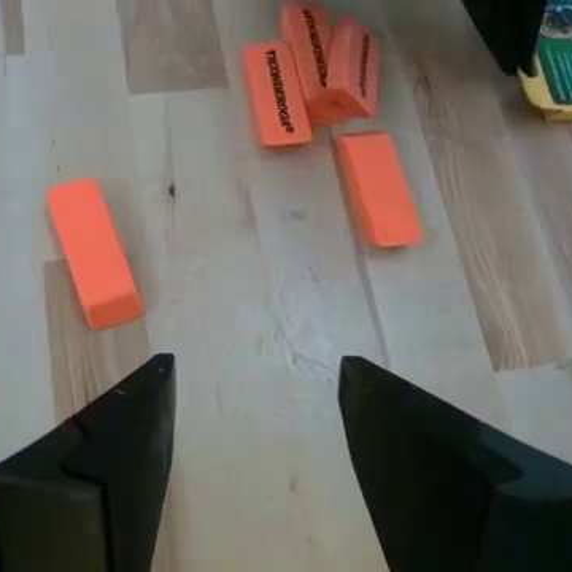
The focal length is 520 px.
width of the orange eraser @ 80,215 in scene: 20 mm.
